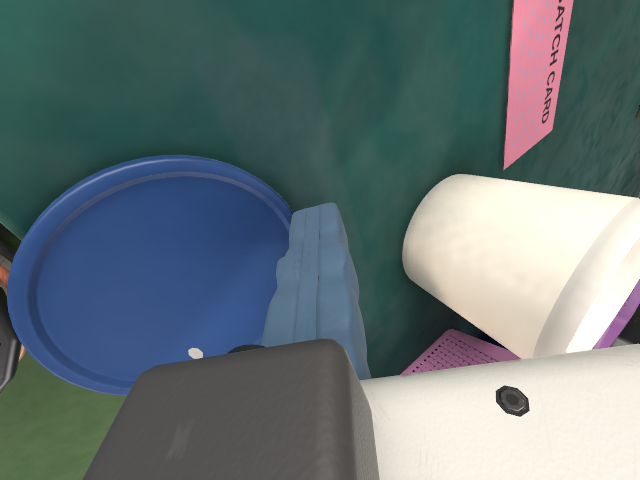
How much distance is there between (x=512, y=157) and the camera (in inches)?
9.63

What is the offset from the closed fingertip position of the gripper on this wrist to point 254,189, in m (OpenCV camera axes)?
(-0.030, -0.014, -0.014)

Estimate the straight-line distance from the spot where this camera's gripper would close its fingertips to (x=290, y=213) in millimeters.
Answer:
16

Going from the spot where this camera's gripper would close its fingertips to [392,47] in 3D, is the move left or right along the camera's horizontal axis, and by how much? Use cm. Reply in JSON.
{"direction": "right", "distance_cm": 3.6}

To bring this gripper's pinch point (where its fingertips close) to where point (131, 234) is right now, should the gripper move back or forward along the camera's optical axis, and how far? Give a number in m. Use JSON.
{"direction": "back", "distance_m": 0.031}

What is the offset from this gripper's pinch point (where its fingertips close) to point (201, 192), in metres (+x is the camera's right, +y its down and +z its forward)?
(-0.049, -0.011, -0.023)

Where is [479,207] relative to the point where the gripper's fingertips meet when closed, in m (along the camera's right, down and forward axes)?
(0.095, -0.012, 0.033)

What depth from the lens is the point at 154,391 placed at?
3.7cm

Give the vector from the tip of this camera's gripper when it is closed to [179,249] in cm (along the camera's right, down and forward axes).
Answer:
(-6.0, 1.2, -1.9)

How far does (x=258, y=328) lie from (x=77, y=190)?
0.336 feet

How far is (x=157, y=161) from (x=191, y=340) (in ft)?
0.28

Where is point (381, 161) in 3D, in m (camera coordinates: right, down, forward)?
(0.037, -0.047, 0.168)

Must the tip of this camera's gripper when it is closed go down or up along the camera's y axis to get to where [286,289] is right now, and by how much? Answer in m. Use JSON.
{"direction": "down", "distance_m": 0.024}

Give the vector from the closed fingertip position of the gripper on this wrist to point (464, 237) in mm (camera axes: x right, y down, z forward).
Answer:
(86, 6, 32)

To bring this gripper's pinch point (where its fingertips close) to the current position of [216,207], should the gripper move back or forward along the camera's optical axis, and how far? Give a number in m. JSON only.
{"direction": "back", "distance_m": 0.018}

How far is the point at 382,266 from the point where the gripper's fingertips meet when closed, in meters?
0.09

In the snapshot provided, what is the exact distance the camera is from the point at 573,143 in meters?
0.31

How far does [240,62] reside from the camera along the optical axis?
110 mm

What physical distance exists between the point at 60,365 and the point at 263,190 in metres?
0.10

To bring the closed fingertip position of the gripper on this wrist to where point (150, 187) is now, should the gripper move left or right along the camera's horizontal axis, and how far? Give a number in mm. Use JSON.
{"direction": "left", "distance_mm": 64}
